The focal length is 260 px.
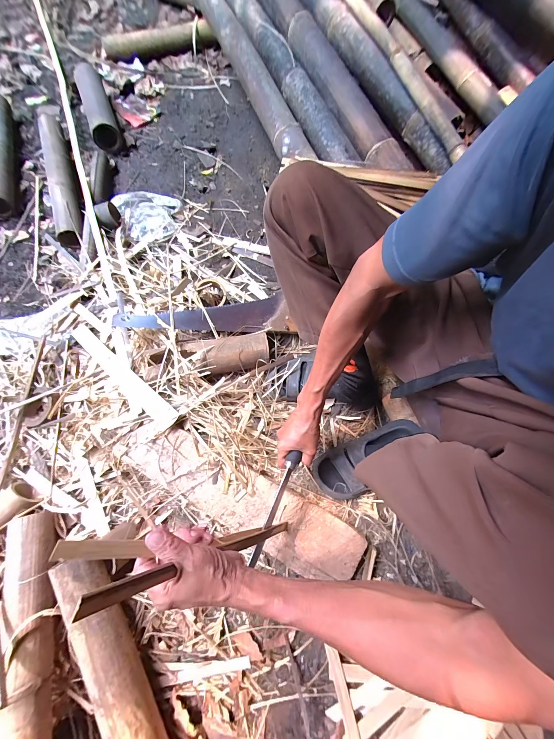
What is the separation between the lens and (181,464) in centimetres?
55.1

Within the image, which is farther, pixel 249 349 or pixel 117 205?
pixel 117 205

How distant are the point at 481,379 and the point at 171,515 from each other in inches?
24.82

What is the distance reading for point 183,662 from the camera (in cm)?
49.9

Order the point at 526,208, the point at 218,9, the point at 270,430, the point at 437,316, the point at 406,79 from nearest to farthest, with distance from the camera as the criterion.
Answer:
the point at 526,208
the point at 437,316
the point at 270,430
the point at 406,79
the point at 218,9

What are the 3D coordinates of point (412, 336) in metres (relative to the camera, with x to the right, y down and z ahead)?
(0.231, -0.056, 0.434)

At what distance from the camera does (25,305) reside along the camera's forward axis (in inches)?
27.95

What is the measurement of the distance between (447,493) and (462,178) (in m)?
0.249

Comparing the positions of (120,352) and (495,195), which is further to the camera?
(120,352)

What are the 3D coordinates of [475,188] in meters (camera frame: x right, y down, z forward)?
(0.149, -0.137, 0.193)

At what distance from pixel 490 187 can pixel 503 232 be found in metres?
0.035

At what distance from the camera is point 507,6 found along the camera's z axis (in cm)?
70.4

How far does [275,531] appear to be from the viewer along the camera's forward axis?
1.575 feet

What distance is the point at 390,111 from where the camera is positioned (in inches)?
28.12

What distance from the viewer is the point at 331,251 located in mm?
359

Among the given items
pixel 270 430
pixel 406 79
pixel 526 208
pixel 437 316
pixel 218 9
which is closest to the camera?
pixel 526 208

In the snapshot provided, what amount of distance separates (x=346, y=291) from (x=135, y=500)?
2.018 feet

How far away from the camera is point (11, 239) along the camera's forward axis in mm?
781

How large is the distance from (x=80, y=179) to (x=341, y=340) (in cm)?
99.7

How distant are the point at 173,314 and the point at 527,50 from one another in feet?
3.927

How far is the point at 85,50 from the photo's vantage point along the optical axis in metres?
1.011

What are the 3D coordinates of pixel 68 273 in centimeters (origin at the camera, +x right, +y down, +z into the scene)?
(-59.9, -27.7, 73.6)

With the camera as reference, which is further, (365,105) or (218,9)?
(218,9)
